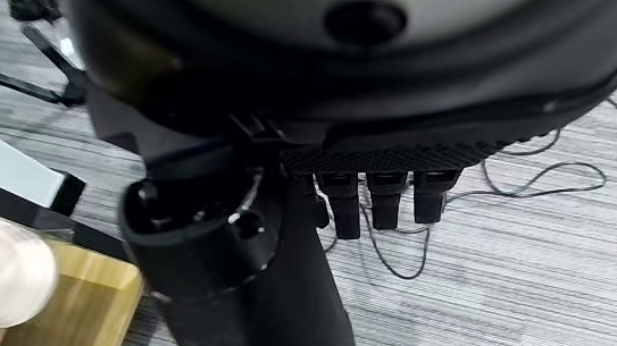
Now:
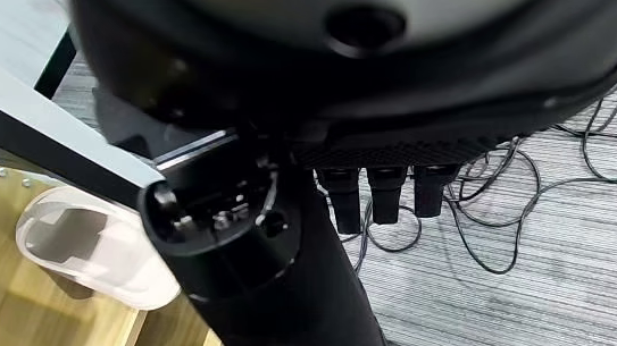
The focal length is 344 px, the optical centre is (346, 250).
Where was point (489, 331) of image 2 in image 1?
[398, 334]
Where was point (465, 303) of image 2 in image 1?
[378, 307]
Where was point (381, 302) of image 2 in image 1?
hidden
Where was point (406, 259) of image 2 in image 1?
hidden
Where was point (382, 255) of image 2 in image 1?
hidden
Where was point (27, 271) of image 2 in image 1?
out of view
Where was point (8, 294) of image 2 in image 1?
out of view
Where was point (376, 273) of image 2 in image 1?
hidden
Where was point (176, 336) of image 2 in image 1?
out of view
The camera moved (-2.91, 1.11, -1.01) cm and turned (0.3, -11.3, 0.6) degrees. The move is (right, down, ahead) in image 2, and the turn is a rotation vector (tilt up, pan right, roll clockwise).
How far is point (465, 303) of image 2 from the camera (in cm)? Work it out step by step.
Same point in image 1: (378, 307)
Lens distortion: small
With the camera's turn undone = (378, 307) rotated by (-0.3, 11.3, -0.6) degrees = (449, 310)
Shift in x = 449 - 465 = -16 px
Pixels from centre = 449 - 346 = 103 px
Depth = (focal length * move right - pixels from centre * move ahead) / shift = (344 * (-2.91) - 103 * (-1.01)) / (-16) = (-1001.04 - (-104.03)) / (-16) = -897.01 / (-16) = 56.1 cm
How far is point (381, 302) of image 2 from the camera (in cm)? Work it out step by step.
Same point in image 1: hidden, so can't triangulate
Estimated depth ~ 59.5 cm
